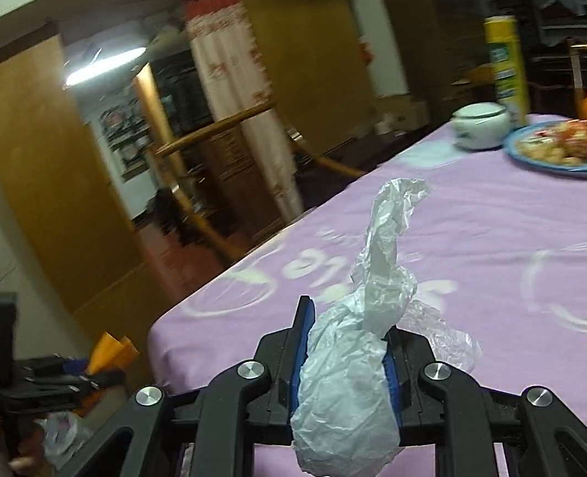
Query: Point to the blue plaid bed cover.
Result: Not in frame
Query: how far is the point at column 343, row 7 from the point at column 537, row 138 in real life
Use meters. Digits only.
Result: 2.35
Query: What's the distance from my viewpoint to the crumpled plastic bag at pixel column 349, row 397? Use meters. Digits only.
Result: 0.08
